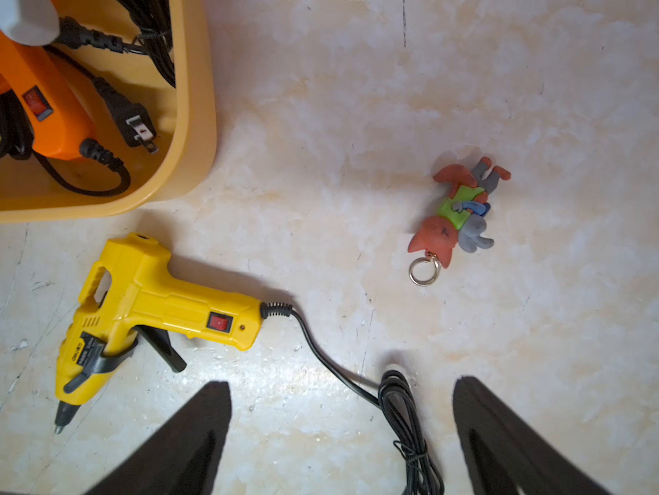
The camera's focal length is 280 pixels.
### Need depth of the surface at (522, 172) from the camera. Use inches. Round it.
It's roughly 8 inches from the lens.

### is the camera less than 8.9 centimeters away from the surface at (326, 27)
no

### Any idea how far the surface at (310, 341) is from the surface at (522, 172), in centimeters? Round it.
20 centimeters

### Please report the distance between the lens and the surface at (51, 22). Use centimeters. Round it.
Roughly 16 centimeters from the viewpoint.

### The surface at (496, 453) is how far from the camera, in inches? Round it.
About 3 inches from the camera.

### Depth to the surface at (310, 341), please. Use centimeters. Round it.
It's roughly 21 centimeters from the lens.

